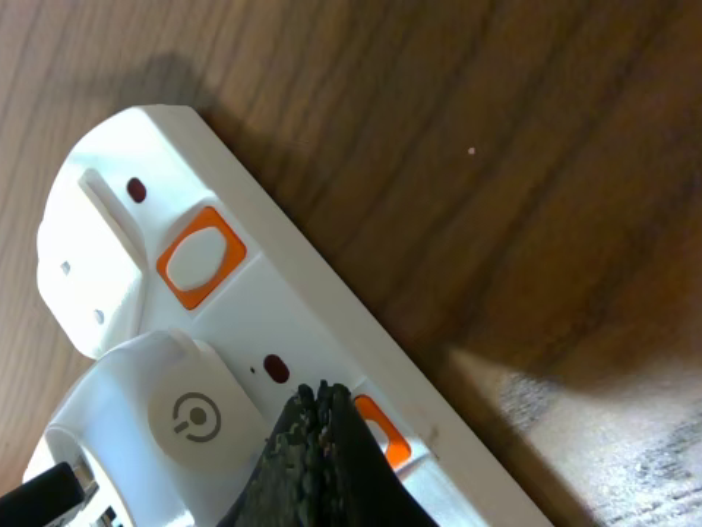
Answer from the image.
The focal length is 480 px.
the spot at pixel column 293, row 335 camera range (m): 0.102
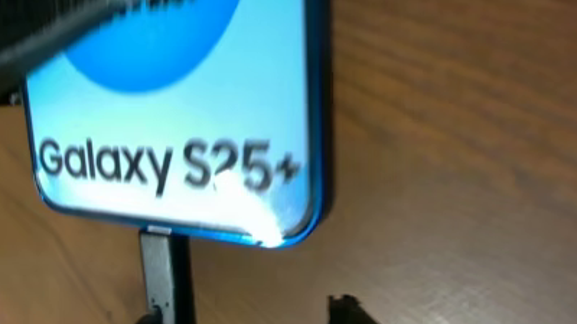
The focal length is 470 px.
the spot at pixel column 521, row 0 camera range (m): 0.238
